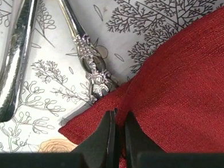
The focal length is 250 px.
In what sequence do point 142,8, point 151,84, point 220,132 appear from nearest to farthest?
1. point 142,8
2. point 151,84
3. point 220,132

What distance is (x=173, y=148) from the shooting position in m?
0.186

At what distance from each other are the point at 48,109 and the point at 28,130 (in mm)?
32

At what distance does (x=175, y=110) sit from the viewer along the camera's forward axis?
0.165m

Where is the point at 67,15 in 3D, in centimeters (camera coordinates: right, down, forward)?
(-2.3, -3.6, 13.3)

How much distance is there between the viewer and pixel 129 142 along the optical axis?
0.302 feet

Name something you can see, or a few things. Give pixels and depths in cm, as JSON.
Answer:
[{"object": "fork handle", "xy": [88, 56], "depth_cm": 14.7}, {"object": "silver knife", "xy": [16, 45], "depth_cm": 14.4}]

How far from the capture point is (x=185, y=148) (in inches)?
7.37

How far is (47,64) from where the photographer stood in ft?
0.515

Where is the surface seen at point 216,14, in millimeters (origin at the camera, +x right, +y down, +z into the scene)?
(54, -36, 124)

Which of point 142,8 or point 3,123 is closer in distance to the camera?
point 142,8

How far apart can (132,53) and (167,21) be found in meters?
0.029

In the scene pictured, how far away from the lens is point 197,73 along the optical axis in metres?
0.147

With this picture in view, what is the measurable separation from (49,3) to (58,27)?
0.014m

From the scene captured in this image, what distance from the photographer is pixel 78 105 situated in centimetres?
17.8

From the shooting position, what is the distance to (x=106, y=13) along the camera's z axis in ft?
0.439

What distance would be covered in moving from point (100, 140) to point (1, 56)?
9.4 centimetres

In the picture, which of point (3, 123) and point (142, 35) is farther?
point (3, 123)
